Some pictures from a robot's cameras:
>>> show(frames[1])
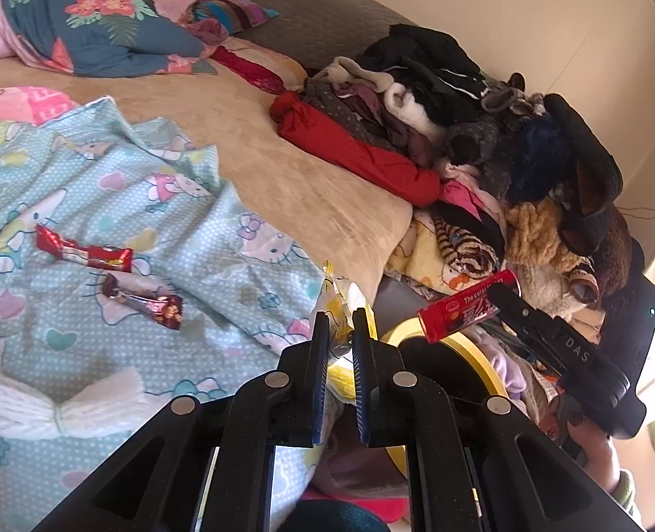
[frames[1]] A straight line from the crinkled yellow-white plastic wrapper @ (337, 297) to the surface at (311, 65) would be 143.6 centimeters long.
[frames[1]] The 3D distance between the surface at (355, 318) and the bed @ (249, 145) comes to 57.2 centimeters.
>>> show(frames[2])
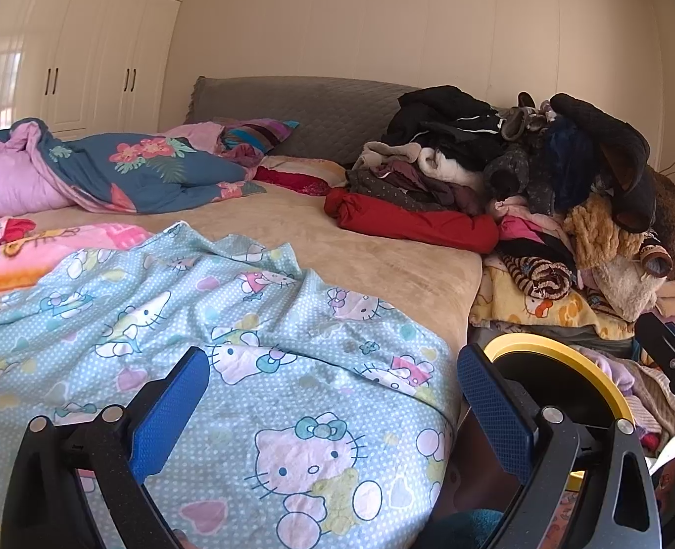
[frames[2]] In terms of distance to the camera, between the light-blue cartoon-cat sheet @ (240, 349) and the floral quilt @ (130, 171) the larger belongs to the floral quilt.
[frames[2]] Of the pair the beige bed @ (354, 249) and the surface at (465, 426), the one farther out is the beige bed @ (354, 249).
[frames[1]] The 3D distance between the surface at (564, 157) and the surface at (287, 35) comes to 131.4 centimeters.
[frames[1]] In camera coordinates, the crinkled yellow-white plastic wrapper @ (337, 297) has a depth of 12.5 centimeters.
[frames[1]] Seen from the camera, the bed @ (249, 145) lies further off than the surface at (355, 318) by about 47.0 centimeters.
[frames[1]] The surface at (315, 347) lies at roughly 9.8 centimeters from the camera.
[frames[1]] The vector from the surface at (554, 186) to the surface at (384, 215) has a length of 55.5 centimeters.
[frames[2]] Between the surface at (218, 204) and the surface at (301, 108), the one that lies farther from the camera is the surface at (301, 108).
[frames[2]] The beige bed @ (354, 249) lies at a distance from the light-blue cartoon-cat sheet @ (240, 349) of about 44.6 centimeters.
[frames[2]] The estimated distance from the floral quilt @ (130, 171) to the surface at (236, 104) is 128.6 centimeters.
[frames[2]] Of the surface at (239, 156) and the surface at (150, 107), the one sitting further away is the surface at (150, 107).
